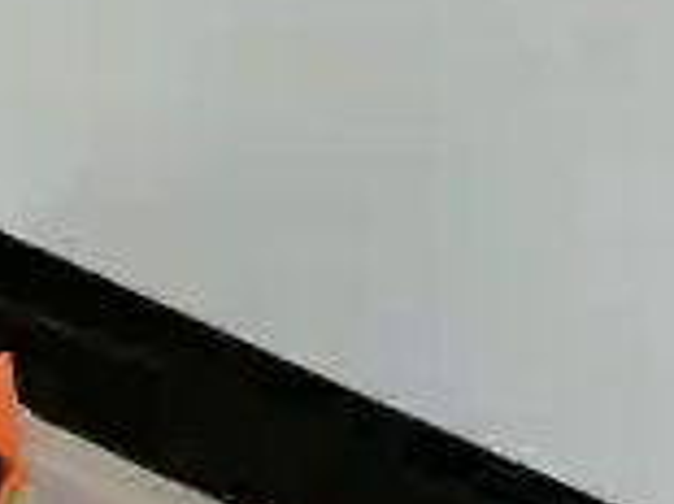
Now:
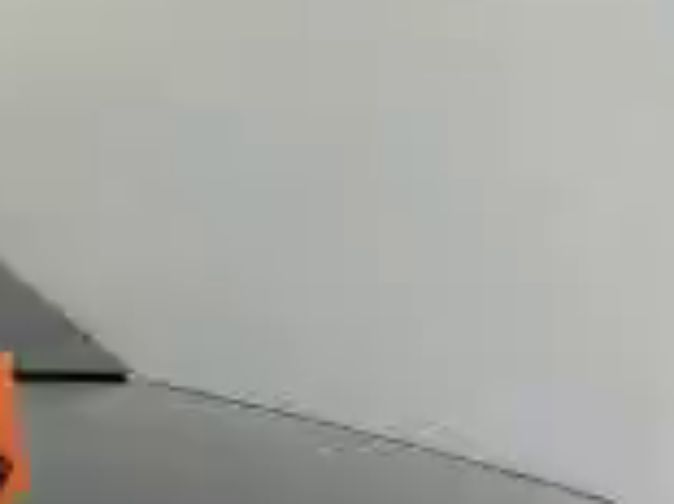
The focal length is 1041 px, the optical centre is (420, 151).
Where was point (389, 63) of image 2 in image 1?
[475, 259]
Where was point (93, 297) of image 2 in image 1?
hidden
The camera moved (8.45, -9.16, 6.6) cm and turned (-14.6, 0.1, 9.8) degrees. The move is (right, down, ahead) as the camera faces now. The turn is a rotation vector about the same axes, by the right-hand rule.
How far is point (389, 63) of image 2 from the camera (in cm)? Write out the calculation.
In image 1: (475, 259)
Lens distortion: small
Without the rotation = (475, 259) rotated by (14.6, -0.1, -9.8) degrees = (468, -18)
Parallax in y = -18 - 63 = -81 px
Pixels from centre = -18 - 151 = -169 px
Depth = (focal length * move down - pixels from centre * move ahead) / parallax = (1041 * (-9.16) - (-169) * 6.6) / (-81) = (-9535.56 - (-1115.4)) / (-81) = -8420.16 / (-81) = 104.0 cm
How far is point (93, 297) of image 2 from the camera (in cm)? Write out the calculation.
In image 1: hidden, so can't triangulate
Estimated depth: about 101.5 cm
